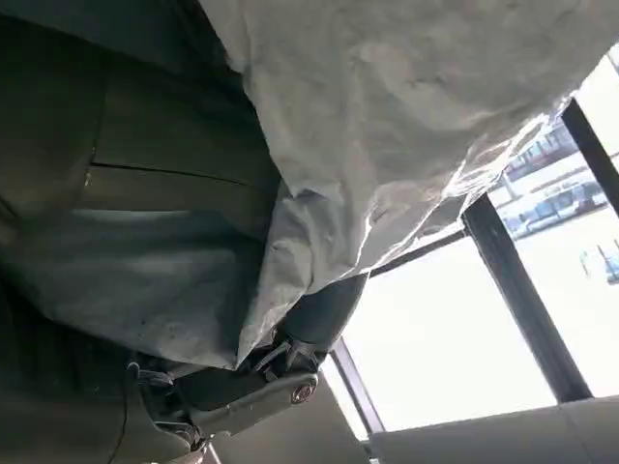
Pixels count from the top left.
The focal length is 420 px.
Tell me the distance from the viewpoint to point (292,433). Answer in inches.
109.2 in
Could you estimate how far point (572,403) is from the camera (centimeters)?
207.2 cm
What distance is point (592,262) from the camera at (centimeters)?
210.6 cm
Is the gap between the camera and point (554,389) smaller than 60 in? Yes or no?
No
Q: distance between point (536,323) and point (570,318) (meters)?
0.151 m
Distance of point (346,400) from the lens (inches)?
107.2 in
